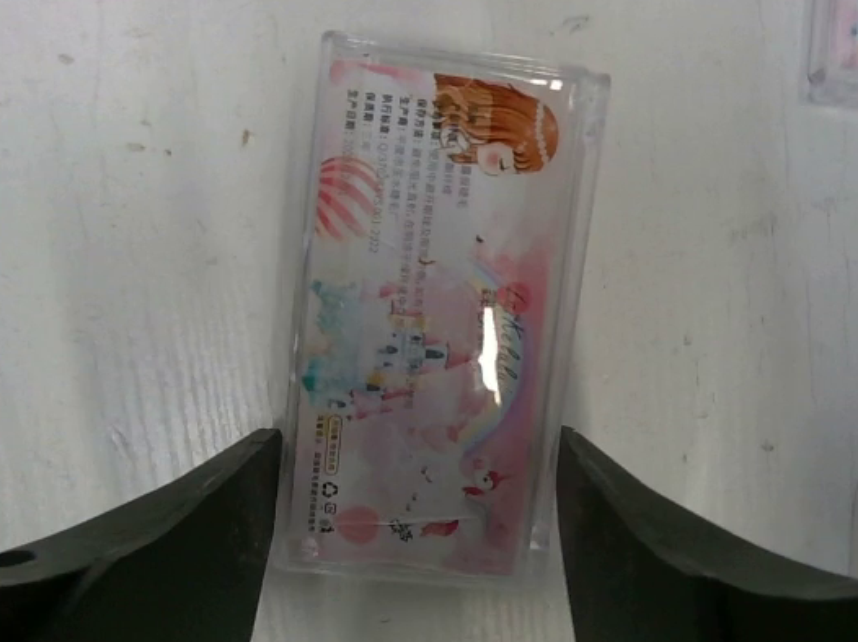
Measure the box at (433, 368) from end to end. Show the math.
Real span ≈ 12.3 cm
Opposite edges: (412, 577), (467, 54)
Apparent span = √((467 - 412)² + (577 - 54)²) = 526 px
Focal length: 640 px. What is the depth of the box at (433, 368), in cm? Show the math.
Distance from the camera = focal length · real span / apparent span = 640 · 12.3 / 526 = 15.0 cm
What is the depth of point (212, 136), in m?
0.145
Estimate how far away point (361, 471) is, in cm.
14.4
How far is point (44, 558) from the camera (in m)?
0.076
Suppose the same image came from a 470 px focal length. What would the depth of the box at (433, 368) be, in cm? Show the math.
Distance from the camera = focal length · real span / apparent span = 470 · 12.3 / 526 = 11.0 cm
